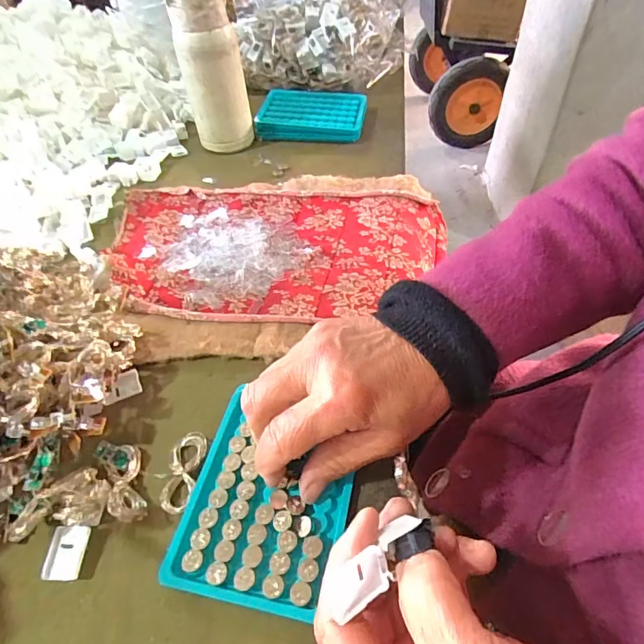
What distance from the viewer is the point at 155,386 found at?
1.131ft

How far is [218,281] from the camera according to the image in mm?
400

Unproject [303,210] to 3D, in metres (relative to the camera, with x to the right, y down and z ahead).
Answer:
(-0.019, -0.114, 0.457)

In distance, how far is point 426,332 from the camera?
25.0cm

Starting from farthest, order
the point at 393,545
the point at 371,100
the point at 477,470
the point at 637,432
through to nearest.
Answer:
the point at 371,100
the point at 477,470
the point at 637,432
the point at 393,545

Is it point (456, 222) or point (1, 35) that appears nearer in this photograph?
point (1, 35)

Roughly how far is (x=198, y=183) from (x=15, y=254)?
8.61 inches

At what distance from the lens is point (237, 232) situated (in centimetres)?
43.7

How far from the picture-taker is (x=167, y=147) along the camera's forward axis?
1.841 ft

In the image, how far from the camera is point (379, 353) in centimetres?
24.4

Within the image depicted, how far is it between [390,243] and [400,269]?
0.033 m

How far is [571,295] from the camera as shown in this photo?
27.2 cm

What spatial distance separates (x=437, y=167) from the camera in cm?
174.2

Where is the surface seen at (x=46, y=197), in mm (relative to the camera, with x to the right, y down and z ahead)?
(-290, -131, 483)

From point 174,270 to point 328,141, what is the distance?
26.8 centimetres

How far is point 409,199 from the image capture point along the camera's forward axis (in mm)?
462

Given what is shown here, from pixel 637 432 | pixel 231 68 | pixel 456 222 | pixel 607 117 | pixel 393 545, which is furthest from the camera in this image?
pixel 456 222

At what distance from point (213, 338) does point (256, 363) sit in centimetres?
4.0

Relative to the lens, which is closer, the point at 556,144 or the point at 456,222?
the point at 556,144

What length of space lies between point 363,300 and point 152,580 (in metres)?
0.238

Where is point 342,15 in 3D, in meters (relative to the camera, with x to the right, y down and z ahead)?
(0.027, -0.400, 0.582)

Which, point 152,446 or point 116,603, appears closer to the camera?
point 116,603

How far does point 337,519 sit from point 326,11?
60.9 cm
